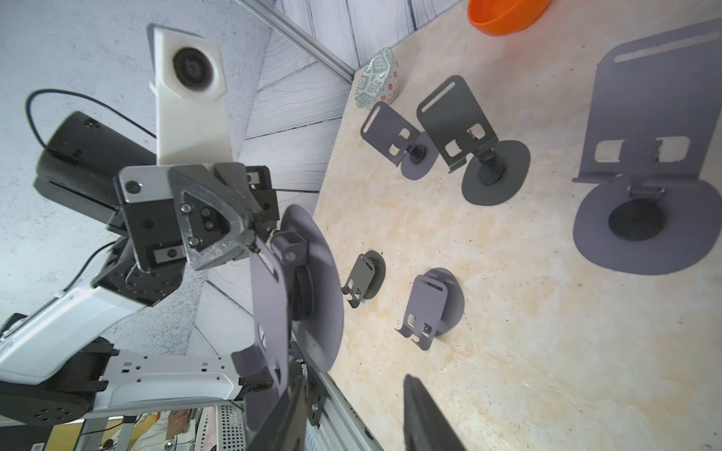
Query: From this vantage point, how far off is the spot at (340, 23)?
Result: 0.620 metres
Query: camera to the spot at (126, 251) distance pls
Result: 0.241 metres
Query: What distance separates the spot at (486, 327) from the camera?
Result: 0.293 metres
